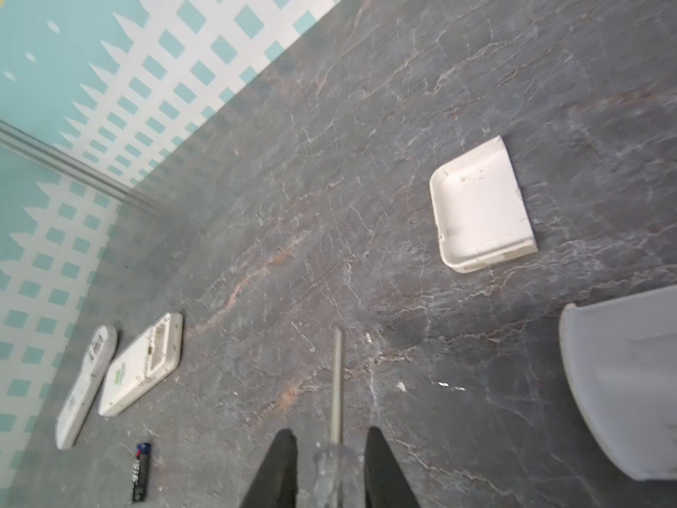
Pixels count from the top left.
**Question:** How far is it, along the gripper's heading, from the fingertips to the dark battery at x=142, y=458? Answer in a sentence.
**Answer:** The approach-axis offset between the TCP and the dark battery at x=142, y=458 is 115 millimeters.

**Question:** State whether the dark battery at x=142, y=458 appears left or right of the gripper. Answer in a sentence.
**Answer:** For alignment with the dark battery at x=142, y=458, the direction of travel is left.

